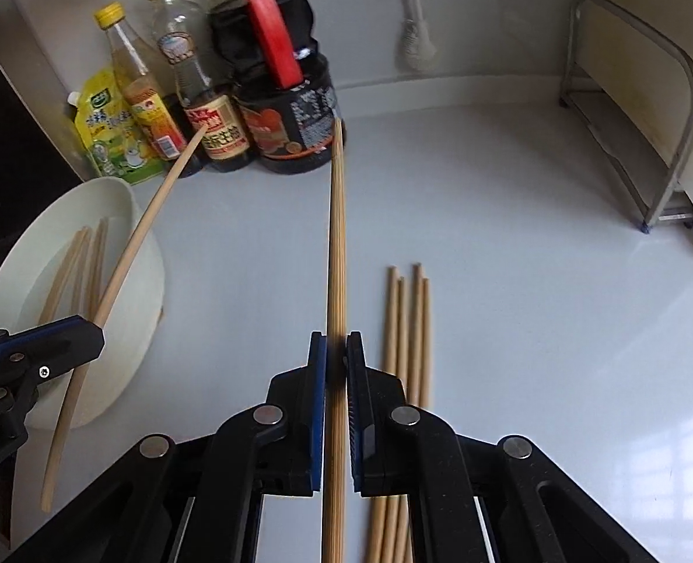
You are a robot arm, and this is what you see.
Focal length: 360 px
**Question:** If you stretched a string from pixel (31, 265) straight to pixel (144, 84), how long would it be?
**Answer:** about 28.3 cm

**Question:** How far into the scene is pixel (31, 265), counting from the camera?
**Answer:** about 34.1 cm

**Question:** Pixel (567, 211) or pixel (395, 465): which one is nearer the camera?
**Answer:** pixel (395, 465)

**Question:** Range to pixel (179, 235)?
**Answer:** about 36.0 cm

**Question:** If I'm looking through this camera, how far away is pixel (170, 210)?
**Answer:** about 38.8 cm

